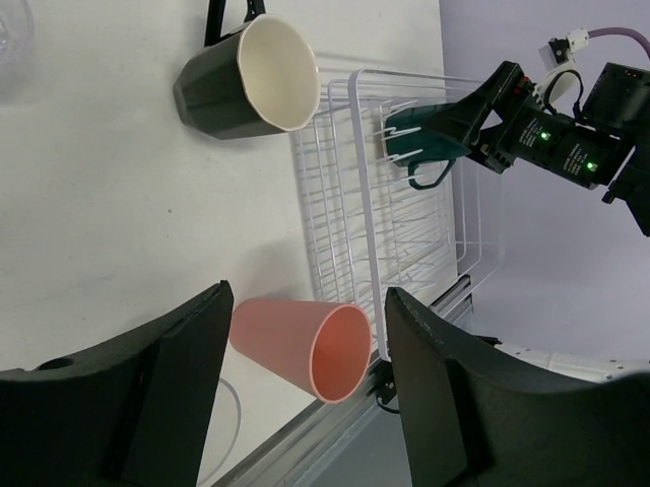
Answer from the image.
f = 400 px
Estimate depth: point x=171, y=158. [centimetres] 35.2 centimetres.
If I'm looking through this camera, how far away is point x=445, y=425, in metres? 0.077 metres.
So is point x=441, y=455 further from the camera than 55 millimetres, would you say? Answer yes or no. Yes.
